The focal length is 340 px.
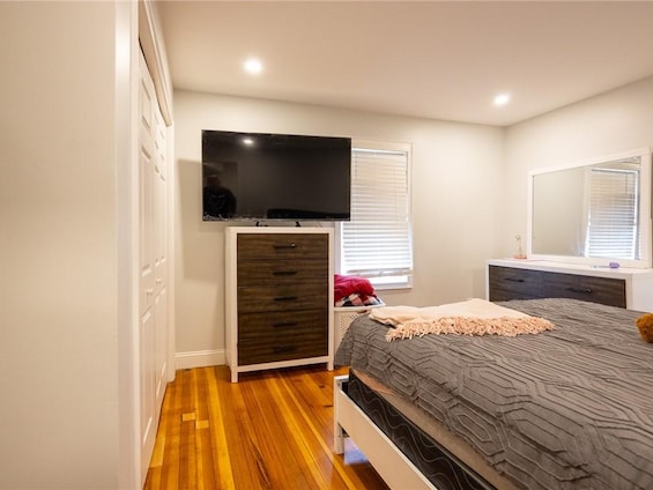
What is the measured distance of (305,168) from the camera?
2991 millimetres

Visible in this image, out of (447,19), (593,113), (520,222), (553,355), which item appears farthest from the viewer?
(520,222)

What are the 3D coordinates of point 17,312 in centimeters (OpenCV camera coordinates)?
(-71, 15, 76)

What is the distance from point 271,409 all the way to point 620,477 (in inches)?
77.4

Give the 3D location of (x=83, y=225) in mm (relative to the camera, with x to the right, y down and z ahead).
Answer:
(-576, -45, 788)

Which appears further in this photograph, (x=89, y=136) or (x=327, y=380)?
(x=327, y=380)

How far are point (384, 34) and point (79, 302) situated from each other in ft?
7.45

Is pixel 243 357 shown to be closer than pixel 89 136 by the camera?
No

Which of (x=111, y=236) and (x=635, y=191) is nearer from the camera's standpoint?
(x=111, y=236)

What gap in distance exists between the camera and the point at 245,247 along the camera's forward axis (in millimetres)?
2674

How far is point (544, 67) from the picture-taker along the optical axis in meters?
2.72

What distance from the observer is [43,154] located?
0.76m

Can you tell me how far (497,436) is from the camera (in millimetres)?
907

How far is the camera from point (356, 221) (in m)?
3.54

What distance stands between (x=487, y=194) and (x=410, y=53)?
2.24 meters

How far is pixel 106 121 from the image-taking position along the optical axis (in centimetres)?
81

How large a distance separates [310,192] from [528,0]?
1881mm

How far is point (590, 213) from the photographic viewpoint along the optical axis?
129 inches

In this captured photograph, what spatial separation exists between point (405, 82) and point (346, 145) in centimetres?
70

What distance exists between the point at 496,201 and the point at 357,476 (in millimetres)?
3534

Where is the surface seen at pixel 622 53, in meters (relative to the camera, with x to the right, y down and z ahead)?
(2.11, -1.37, 2.54)

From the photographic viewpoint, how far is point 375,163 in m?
3.62

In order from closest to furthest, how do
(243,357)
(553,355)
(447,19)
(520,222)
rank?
(553,355) < (447,19) < (243,357) < (520,222)
